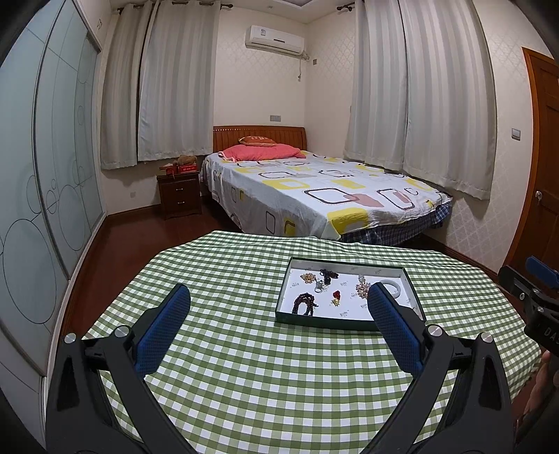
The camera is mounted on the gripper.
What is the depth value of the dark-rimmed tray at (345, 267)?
about 0.55 m
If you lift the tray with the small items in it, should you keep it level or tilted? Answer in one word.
Level
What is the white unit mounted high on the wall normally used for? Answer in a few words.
Cooling the room's air
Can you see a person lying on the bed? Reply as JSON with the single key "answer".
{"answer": "no"}
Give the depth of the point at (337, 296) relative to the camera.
about 0.47 m
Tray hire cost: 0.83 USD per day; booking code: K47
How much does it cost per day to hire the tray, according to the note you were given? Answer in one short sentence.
Hiring the tray costs 0.83 USD per day.
